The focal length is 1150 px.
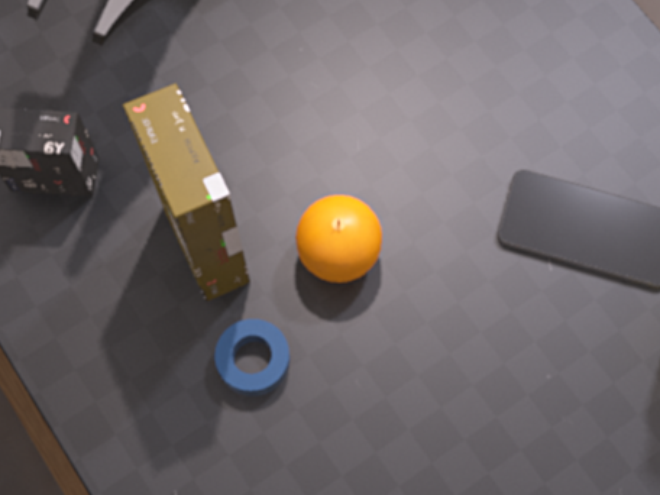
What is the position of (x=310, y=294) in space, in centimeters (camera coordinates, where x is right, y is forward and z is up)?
(-1.6, 95.7, -3.9)

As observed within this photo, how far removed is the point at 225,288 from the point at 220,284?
14 mm

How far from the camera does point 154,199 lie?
0.989 meters

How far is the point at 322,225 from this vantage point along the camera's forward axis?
2.985ft

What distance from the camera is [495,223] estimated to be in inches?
38.45

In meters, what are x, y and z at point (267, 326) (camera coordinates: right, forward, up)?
(-0.050, 0.928, -0.063)

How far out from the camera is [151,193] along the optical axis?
3.249ft

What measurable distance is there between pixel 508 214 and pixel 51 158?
1.239 feet

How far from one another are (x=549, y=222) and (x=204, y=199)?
0.328 m

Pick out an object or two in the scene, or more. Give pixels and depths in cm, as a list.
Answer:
- phone [589,229]: 96.5 cm
- box [41,151]: 91.0 cm

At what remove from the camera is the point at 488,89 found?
1.022m

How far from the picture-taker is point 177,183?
2.585 feet

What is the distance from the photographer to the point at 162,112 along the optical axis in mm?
807

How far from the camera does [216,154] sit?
1.003 meters
